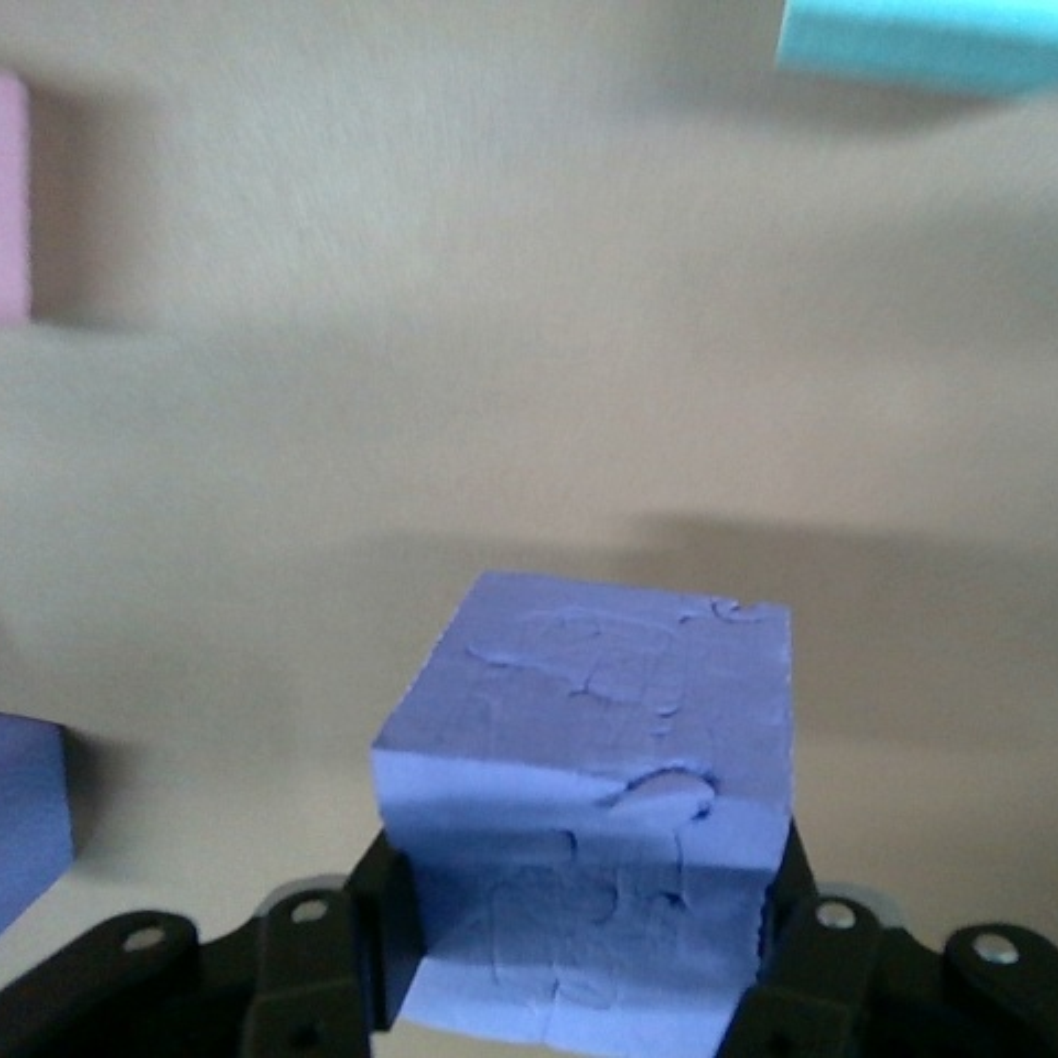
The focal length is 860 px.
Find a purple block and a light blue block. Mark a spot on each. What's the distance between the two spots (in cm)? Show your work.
Purple block: at (585, 754), depth ≈ 12.1 cm
Light blue block: at (953, 45), depth ≈ 15.6 cm
Gap in the image plane ≈ 13.8 cm
Depth gap = 15.6 - 12.1 = 3.5 cm
Distance = √(gap in the image plane² + depth gap²) = √(13.8² + 3.5²) = 14.2 cm
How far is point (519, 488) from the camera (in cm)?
22.8
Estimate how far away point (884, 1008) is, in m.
0.103
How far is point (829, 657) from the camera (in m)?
0.238
